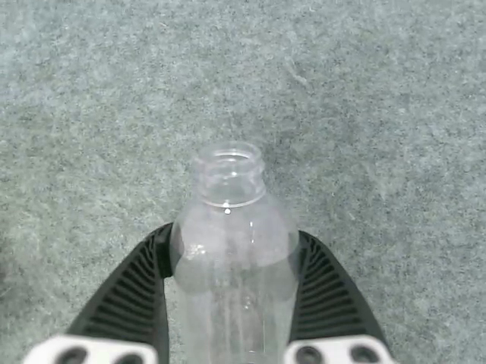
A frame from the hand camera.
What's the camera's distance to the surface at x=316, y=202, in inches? Maybe 9.8 in.
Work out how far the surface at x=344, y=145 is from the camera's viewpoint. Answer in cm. I'd say 25.8 cm.
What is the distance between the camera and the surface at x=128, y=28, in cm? It's 28.0 cm away.
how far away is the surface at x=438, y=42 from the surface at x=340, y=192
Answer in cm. approx 15.4 cm
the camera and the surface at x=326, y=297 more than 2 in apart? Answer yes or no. Yes.
